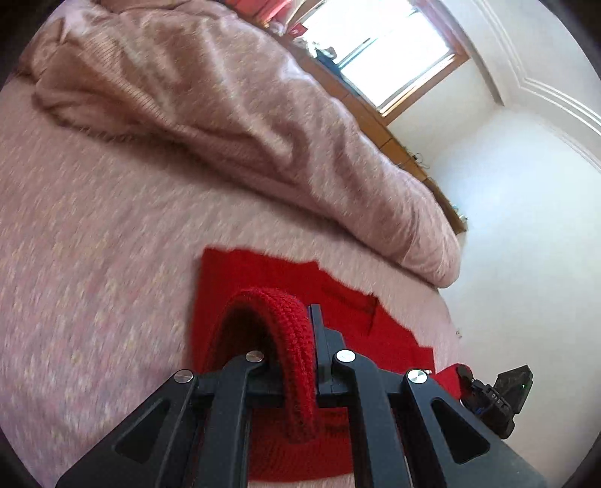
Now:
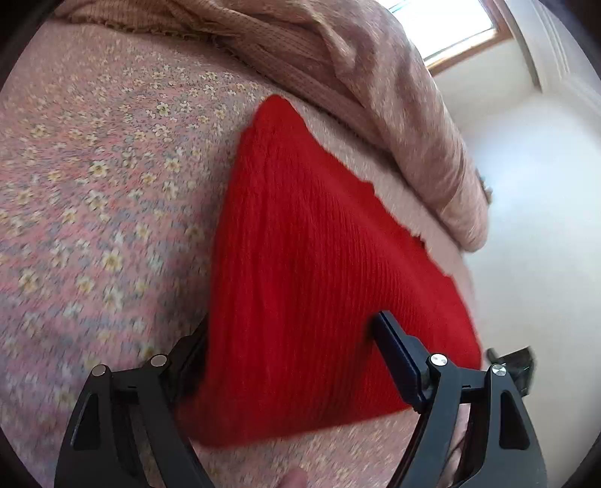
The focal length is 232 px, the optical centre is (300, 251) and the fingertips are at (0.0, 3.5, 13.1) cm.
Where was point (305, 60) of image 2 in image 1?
[252, 161]
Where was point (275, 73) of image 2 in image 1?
[230, 174]
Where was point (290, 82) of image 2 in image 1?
[244, 179]
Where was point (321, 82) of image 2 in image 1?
[268, 176]
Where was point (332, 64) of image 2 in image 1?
[273, 163]
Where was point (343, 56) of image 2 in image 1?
[281, 155]
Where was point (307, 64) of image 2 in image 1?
[254, 163]
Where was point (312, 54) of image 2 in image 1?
[256, 156]
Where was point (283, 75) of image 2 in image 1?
[237, 174]
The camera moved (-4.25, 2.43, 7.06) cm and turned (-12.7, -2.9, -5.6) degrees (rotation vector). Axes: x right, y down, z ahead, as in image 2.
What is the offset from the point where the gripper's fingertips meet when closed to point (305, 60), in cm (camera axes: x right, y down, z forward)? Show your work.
In image 1: (252, 161)
Lens distortion: too large to triangulate
Depth ≈ 19.5 cm
Right of the camera ≈ 0.5 cm
Down from the camera ≈ -21.6 cm
From the fingertips = (right, down, depth) − fingertips = (0.5, -21.6, 19.5) − (0.0, 3.5, 13.1) = (0.5, -25.1, 6.4) cm
Between the fingers? no
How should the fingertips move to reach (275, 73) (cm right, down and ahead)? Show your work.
In image 1: (230, 174)
Lens distortion: too large to triangulate
Depth ≈ 21.1 cm
Right of the camera ≈ -3.0 cm
Down from the camera ≈ -20.9 cm
From the fingertips = (right, down, depth) − fingertips = (-3.0, -20.9, 21.1) − (0.0, 3.5, 13.1) = (-3.0, -24.4, 8.0) cm
Between the fingers? no
